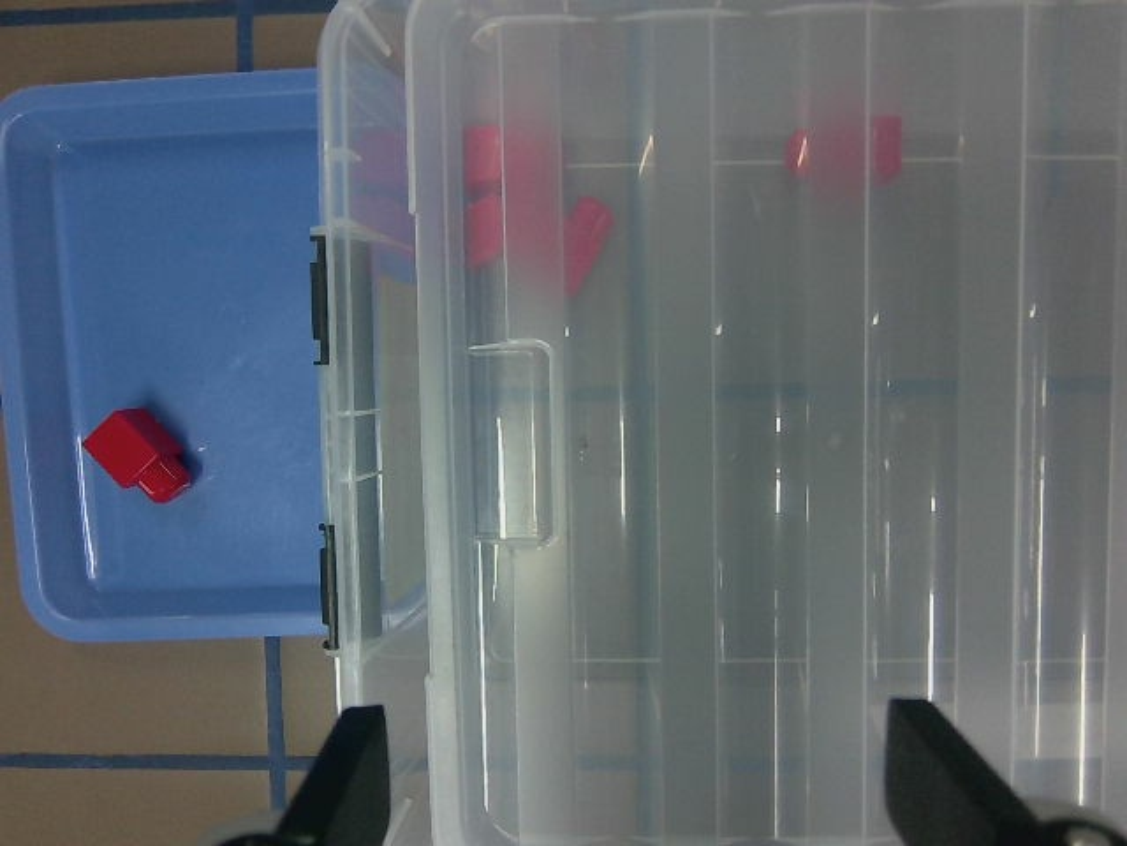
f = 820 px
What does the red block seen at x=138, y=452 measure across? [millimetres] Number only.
60

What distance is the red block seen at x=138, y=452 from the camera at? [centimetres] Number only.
47.9

